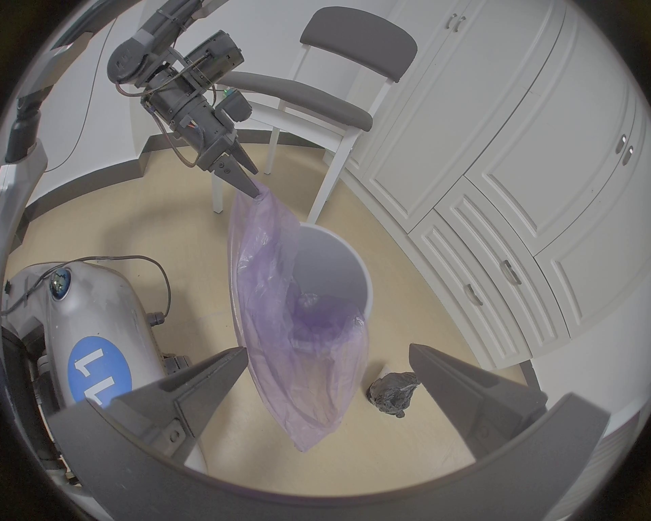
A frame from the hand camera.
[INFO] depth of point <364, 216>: 897 mm
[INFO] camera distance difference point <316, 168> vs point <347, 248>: 686 mm
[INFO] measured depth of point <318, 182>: 934 mm
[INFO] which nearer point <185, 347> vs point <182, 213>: point <185, 347>
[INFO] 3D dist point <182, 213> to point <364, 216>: 812 mm
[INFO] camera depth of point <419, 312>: 651 mm
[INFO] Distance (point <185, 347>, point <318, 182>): 932 mm
